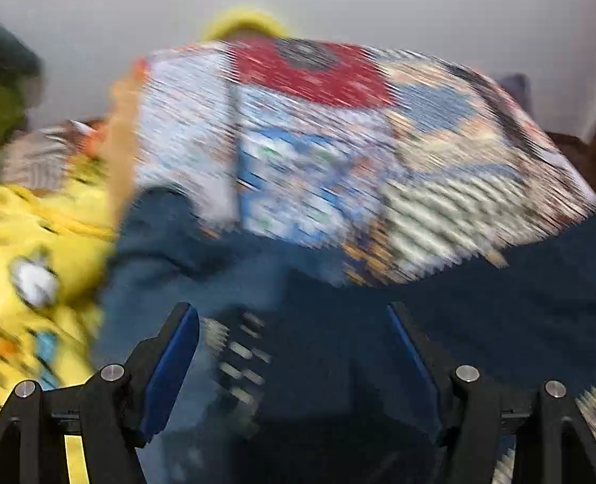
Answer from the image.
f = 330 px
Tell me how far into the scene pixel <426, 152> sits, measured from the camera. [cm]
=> 37.0 cm
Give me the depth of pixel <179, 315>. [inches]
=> 4.0 in
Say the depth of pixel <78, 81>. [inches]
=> 37.7 in
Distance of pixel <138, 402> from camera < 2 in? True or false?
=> false
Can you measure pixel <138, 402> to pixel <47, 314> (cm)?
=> 19.1 cm
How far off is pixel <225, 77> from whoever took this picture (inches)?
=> 13.6 in
